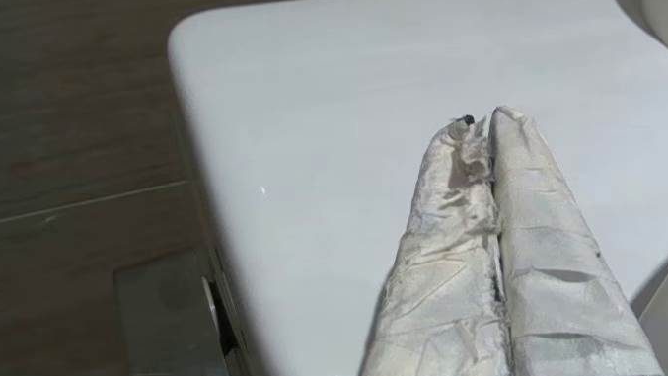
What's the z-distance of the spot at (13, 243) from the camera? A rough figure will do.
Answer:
0.42 metres
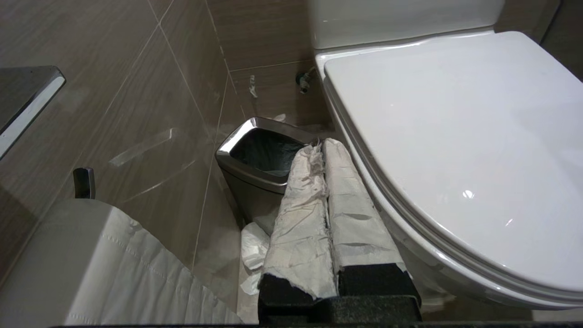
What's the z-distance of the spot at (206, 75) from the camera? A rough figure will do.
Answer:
0.74 metres
